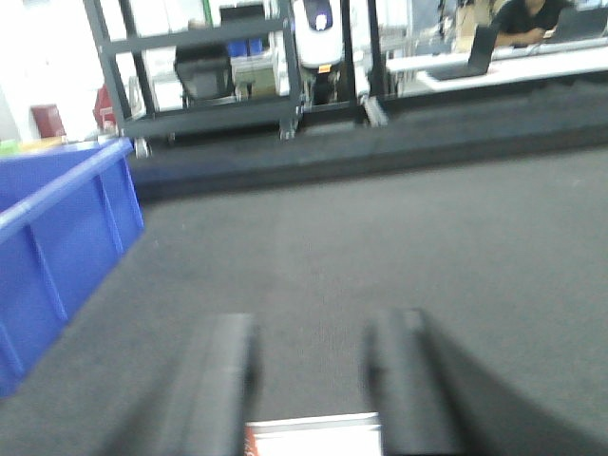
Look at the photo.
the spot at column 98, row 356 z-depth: 53.8 cm
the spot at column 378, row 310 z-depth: 54.7 cm
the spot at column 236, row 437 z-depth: 7.0 cm
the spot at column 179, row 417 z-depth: 7.2 cm
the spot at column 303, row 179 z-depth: 99.1 cm
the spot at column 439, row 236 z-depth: 69.3 cm
